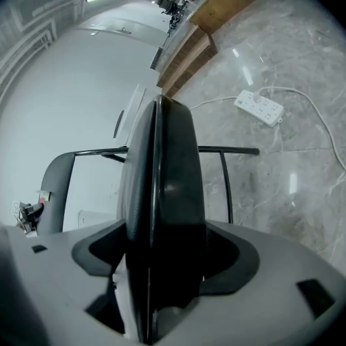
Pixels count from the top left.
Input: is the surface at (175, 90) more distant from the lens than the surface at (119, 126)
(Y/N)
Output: Y
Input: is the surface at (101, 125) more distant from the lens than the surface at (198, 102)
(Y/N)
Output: Y
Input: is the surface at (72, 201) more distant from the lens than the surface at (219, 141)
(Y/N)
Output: Y
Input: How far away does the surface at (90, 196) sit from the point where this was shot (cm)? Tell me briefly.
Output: 92.9 cm from the camera.
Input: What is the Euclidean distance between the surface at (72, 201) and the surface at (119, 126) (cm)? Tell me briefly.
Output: About 100.1 cm.
